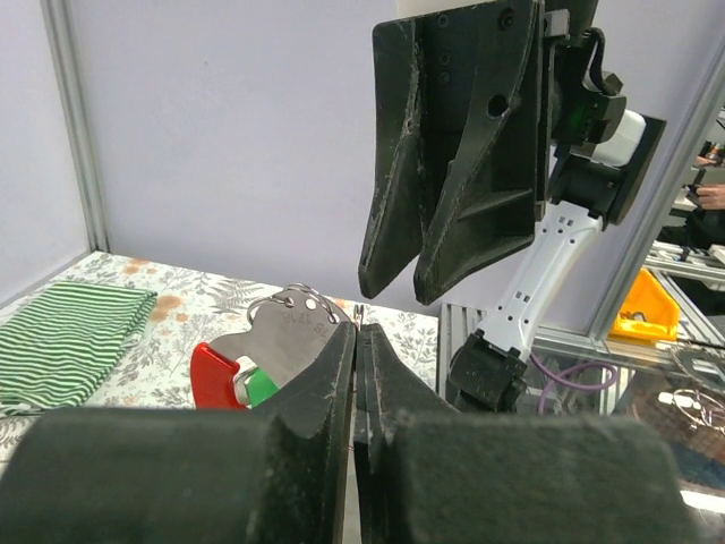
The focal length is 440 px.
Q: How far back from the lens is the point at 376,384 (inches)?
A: 3.6 in
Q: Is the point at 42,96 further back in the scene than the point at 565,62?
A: yes
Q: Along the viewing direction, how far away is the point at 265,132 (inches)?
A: 30.5 in
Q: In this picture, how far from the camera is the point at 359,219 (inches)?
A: 32.5 in
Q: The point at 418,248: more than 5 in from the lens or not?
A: yes
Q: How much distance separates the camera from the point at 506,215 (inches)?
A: 7.7 in
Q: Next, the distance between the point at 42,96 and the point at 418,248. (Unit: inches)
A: 33.1 in
